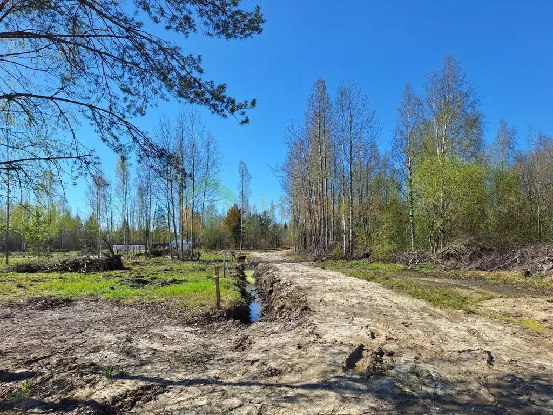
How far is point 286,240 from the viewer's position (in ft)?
253

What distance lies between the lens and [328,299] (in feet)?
29.6

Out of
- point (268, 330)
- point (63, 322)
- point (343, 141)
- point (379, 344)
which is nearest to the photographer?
point (379, 344)

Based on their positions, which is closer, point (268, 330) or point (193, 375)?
point (193, 375)

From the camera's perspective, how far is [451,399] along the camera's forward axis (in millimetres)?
3246

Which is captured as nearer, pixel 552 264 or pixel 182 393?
pixel 182 393

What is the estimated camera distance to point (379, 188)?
1330 inches

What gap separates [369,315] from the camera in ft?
23.0

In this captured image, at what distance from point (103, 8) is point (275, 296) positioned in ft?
31.7

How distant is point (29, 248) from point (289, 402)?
30.0 metres

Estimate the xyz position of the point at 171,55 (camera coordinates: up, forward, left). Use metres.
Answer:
(2.36, 4.72, 1.63)

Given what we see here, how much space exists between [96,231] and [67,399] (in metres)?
41.9

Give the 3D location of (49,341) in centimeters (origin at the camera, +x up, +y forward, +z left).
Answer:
(-256, 582, 434)

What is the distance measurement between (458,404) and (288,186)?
3321cm

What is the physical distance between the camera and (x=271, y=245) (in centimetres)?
6738

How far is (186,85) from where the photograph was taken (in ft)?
16.0

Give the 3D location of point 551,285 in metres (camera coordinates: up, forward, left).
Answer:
(-2.67, 10.48, -9.48)

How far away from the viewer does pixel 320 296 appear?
31.3ft

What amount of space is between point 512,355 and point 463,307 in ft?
11.1

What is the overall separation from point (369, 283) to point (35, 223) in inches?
782

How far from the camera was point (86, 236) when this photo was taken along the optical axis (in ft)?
176

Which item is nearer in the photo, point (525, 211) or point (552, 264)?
point (552, 264)

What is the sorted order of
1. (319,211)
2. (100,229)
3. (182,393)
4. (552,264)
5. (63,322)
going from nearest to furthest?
(182,393) < (63,322) < (552,264) < (319,211) < (100,229)
